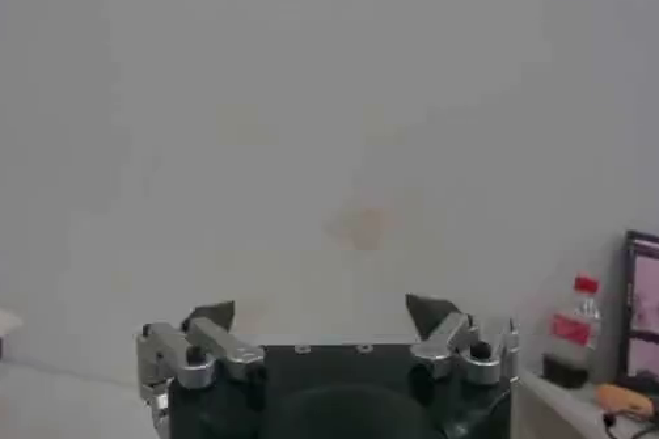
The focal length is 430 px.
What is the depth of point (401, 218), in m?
0.66
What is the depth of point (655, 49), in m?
0.67
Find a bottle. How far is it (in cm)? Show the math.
Position in the image: (575, 320)
Edge pixels: (564, 385), (583, 276)
Span in pixels = √((583 - 564)² + (385 - 276)²) = 111 px
Physical span ≈ 16.5 cm
Distance from the camera = focal length × physical span / span in pixels = 430 × 16.5 / 111 = 63.9 cm
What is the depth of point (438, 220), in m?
0.66
